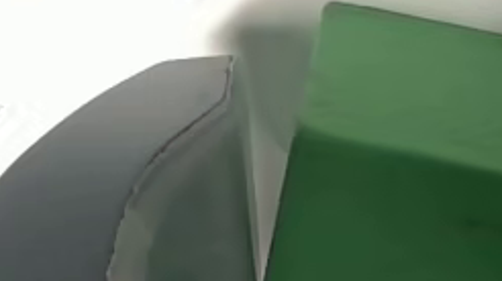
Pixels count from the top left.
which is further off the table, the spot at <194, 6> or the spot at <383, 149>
the spot at <383, 149>

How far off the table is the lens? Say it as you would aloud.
five inches

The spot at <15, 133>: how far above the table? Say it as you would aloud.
zero inches

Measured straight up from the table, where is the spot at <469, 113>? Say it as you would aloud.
one inch

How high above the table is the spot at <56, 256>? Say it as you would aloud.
three inches

